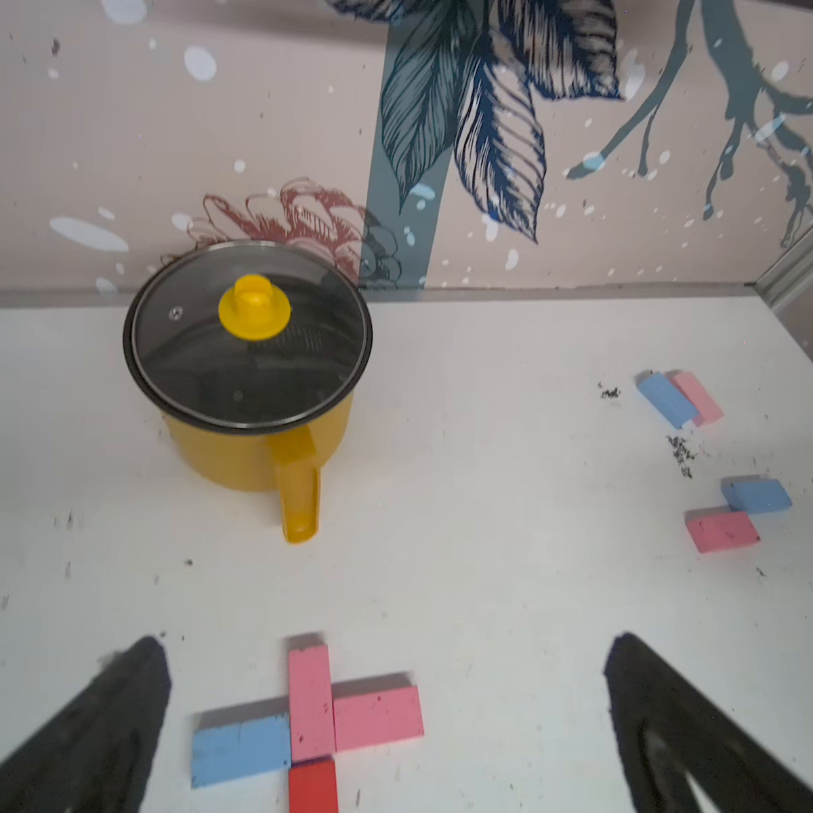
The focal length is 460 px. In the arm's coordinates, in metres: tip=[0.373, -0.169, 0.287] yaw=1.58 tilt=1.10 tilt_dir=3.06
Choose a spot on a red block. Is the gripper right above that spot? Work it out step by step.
Red block: at (314, 786)
Where the gripper would land: (313, 718)
Offset right in the image: about 0.004 m
Offset up in the image: about -0.034 m
Image right, in the arm's axes = (cos(yaw), sin(yaw)) = (cos(1.58), sin(1.58)) = (-0.009, 1.000)
Image up, in the arm's axes = (-sin(yaw), cos(yaw)) = (-1.000, -0.009)
Move = offset right * image right + offset up * image up = 0.004 * (-0.009, 1.000) + (-0.034) * (-1.000, -0.009) = (0.034, 0.004) m
Target = tip + move = (0.373, -0.169) + (0.034, 0.004) = (0.407, -0.165) m
Distance to move = sqrt(0.034^2 + 0.004^2) = 0.034 m
Lined up (within 0.02 m)? 0.034 >= 0.02, so no
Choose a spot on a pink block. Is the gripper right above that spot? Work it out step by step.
Pink block: at (377, 718)
Where the gripper would land: (313, 718)
Offset right in the image: about 0.043 m
Offset up in the image: about 0.001 m
Image right, in the arm's axes = (cos(yaw), sin(yaw)) = (cos(1.58), sin(1.58)) = (-0.009, 1.000)
Image up, in the arm's axes = (-sin(yaw), cos(yaw)) = (-1.000, -0.009)
Move = offset right * image right + offset up * image up = 0.043 * (-0.009, 1.000) + 0.001 * (-1.000, -0.009) = (-0.001, 0.043) m
Target = tip + move = (0.373, -0.169) + (-0.001, 0.043) = (0.372, -0.126) m
Distance to move = sqrt((-0.001)^2 + 0.043^2) = 0.043 m
Lined up (within 0.02 m)? 0.043 >= 0.02, so no
